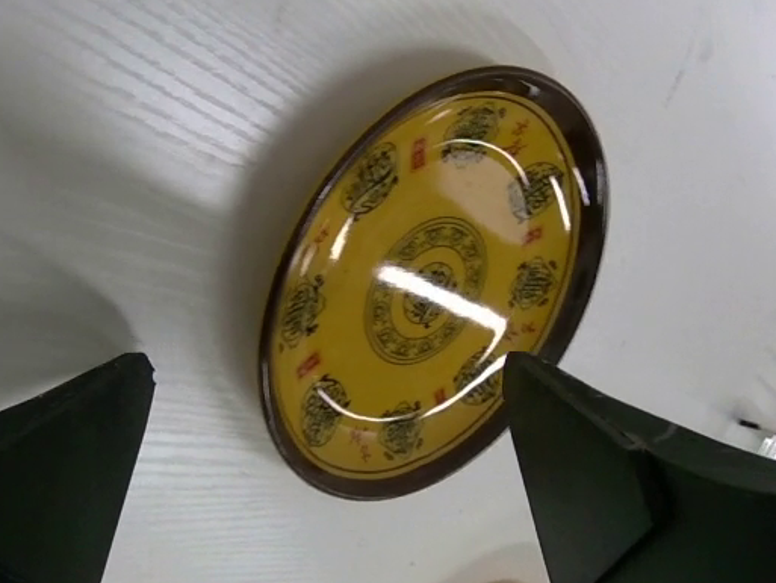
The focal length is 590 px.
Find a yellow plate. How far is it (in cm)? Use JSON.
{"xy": [443, 252], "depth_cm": 19.8}
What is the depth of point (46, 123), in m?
0.119
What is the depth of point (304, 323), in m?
0.174
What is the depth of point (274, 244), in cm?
16.2
